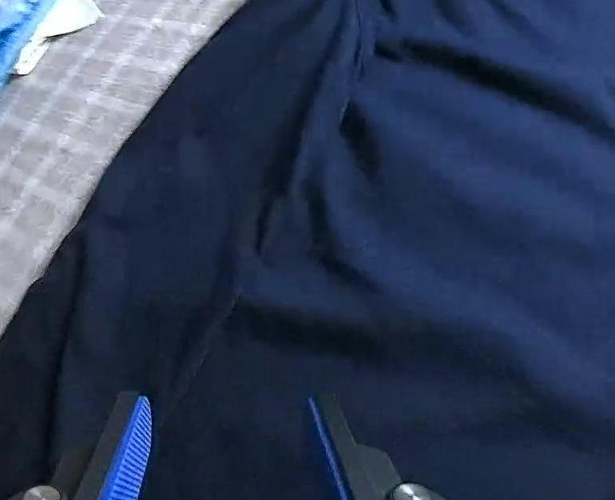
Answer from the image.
sensor-to-pixel (x=47, y=165) distance (meters)	0.325
pixel (x=573, y=435) observed depth (meters)	0.192
range pixel (x=213, y=5) to pixel (x=218, y=92) (meters)	0.129
